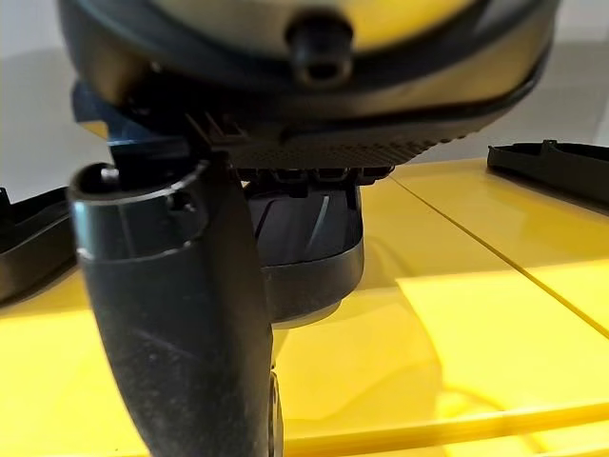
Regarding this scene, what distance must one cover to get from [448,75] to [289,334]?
13.6cm

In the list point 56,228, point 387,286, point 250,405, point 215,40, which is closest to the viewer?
point 215,40

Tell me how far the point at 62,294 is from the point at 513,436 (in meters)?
0.283

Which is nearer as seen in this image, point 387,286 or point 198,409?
point 198,409

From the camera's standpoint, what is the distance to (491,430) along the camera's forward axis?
11.3 centimetres

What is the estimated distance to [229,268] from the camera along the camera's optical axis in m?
0.060

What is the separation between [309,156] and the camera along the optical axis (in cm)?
7.2

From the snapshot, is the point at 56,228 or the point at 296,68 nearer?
the point at 296,68

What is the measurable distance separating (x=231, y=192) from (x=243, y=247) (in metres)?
0.012

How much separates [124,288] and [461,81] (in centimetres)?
7.0

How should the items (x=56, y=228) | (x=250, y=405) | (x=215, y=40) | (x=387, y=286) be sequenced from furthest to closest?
(x=56, y=228) > (x=387, y=286) > (x=250, y=405) > (x=215, y=40)

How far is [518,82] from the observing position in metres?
0.054

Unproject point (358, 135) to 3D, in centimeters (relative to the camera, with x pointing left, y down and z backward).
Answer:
(-1.2, -2.2, -6.2)

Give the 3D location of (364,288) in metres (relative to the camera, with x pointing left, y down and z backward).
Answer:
(-0.039, 0.034, -0.183)

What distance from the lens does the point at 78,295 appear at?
0.212m

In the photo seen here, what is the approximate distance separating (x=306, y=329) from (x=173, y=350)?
4.24 inches

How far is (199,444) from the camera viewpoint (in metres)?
0.064

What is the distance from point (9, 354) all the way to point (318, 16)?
231 millimetres

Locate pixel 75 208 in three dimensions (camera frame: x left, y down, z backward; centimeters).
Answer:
(3.9, -0.5, -4.9)

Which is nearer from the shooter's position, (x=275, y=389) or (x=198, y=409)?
(x=198, y=409)

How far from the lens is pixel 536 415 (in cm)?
11.5

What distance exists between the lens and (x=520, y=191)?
1.076ft

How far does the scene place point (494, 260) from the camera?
0.664 ft
